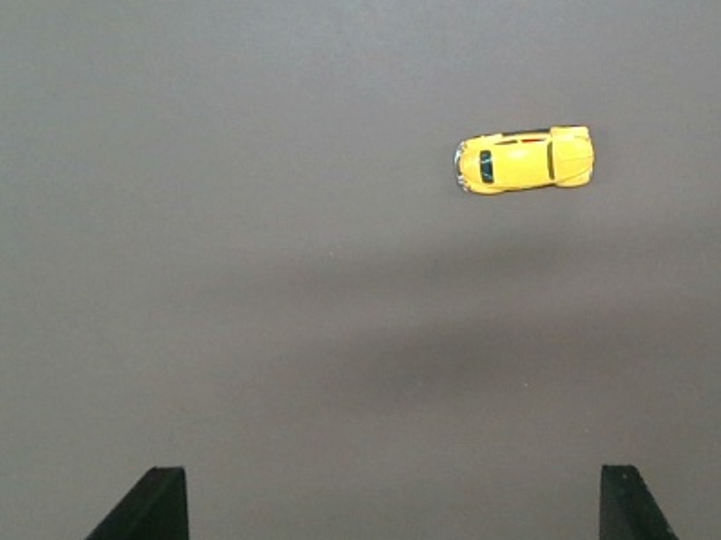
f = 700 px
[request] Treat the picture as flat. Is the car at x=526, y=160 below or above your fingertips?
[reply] above
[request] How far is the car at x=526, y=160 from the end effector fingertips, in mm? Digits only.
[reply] 402
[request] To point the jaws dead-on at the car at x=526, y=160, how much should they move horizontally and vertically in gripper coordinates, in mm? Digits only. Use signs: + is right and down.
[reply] 76, -69
